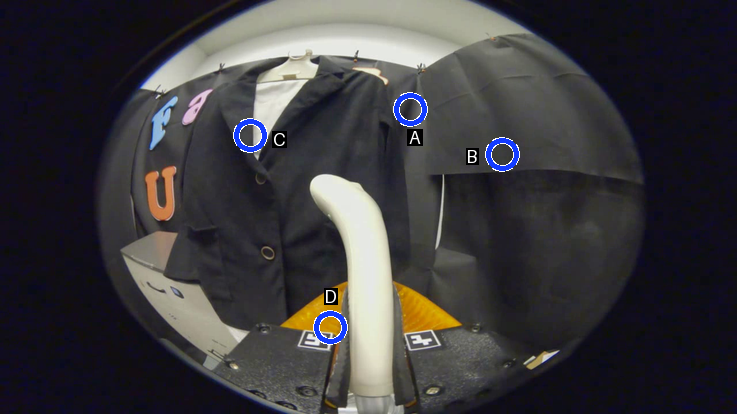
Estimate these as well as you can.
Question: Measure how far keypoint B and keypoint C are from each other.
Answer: 0.630 meters

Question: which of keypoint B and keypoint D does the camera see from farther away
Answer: Keypoint B

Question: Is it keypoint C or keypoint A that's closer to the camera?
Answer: Keypoint C

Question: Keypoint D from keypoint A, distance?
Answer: 1.021 meters

